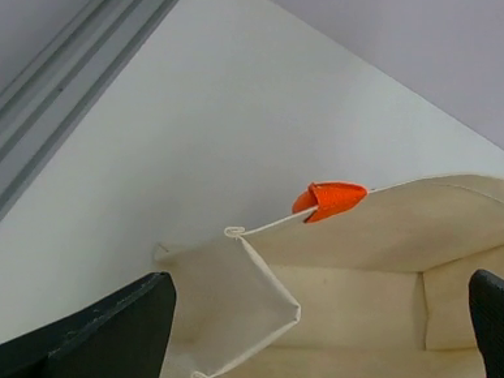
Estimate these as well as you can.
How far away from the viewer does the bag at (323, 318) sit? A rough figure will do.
approx. 57 centimetres
